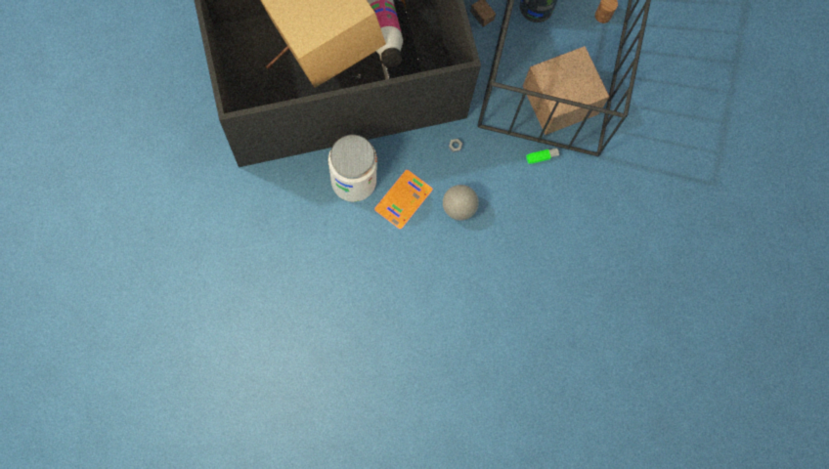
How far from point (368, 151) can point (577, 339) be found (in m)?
0.44

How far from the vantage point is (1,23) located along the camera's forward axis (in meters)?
1.69

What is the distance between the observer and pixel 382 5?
1568 millimetres

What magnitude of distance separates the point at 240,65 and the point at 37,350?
0.55 m

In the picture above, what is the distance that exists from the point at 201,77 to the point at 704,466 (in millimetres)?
1007

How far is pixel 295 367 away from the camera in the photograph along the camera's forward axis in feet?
5.18

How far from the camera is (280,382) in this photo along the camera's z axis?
61.91 inches

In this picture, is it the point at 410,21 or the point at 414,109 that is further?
the point at 410,21

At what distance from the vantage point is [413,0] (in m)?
1.73

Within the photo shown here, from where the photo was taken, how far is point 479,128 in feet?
5.53

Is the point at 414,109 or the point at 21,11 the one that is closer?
the point at 414,109

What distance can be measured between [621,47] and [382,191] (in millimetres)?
469

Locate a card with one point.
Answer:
[403, 199]

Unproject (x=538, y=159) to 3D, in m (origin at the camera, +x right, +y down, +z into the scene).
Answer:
(0.200, -0.121, 1.664)

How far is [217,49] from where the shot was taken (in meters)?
1.67

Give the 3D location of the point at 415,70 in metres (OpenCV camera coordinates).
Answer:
(0.002, -0.262, 1.645)

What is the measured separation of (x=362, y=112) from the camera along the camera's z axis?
5.069 ft

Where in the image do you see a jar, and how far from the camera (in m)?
(353, 167), 1.520 m
